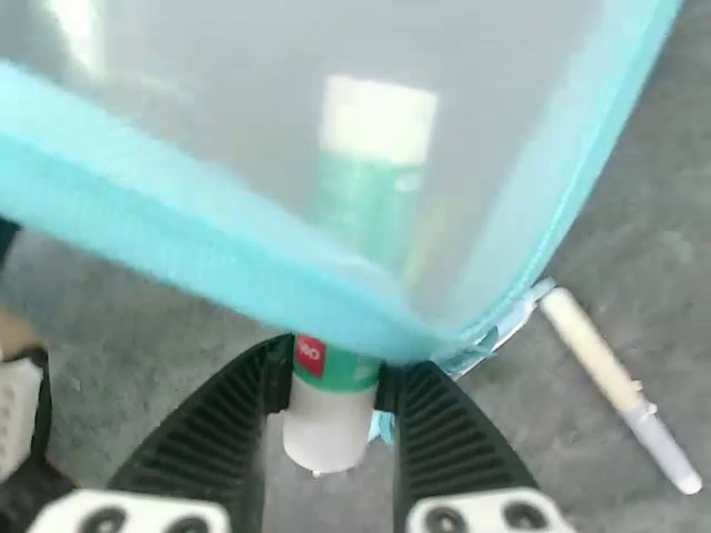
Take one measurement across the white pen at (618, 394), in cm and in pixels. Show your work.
Actual size ≈ 1.4 cm
Endpoints: (610, 401), (634, 383)
Apparent size = √((634 - 610)² + (401 - 383)²) = 30 px
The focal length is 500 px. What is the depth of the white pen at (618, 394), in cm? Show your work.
Depth = focal length · actual size / apparent size = 500 · 1.4 / 30 = 23.3 cm
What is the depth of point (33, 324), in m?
0.225
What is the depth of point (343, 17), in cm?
18.5
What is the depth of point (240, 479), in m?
0.083
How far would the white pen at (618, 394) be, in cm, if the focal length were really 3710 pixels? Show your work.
Depth = focal length · actual size / apparent size = 3710 · 1.4 / 30 = 173.1 cm
